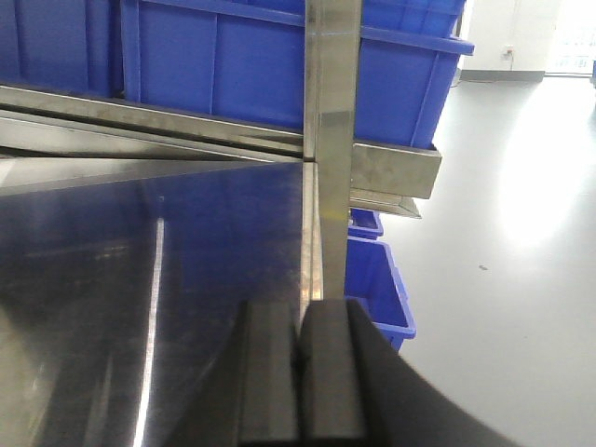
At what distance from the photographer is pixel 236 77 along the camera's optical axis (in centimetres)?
61.0

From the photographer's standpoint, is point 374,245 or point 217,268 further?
point 374,245

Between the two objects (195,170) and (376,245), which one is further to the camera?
(376,245)

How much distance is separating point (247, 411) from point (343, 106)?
50.1 cm

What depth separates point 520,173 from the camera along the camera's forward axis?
2.992m

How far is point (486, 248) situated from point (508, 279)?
0.266 meters

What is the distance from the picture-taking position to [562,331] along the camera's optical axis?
1.589 m

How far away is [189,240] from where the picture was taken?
0.406 meters

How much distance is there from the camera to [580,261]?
6.764 feet

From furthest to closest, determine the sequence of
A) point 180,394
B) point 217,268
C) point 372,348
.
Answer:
point 217,268 > point 180,394 > point 372,348

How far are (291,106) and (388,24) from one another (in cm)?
15.7

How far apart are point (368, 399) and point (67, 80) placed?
2.325 feet

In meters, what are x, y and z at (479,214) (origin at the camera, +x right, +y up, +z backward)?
(0.939, -0.032, -2.394)

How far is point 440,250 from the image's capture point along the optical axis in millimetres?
2033

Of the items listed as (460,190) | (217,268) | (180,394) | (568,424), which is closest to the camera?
(180,394)

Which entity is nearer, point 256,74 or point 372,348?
point 372,348

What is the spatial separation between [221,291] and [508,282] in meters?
1.697

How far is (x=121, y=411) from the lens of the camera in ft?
0.816

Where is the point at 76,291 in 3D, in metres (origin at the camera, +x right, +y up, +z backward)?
(-0.162, -0.061, -0.341)

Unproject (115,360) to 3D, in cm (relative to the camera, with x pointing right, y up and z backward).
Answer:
(-11.0, -9.2, -27.9)

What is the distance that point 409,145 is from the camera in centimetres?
62.8

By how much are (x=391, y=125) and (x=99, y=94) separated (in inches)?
16.58

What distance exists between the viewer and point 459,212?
2.394 meters
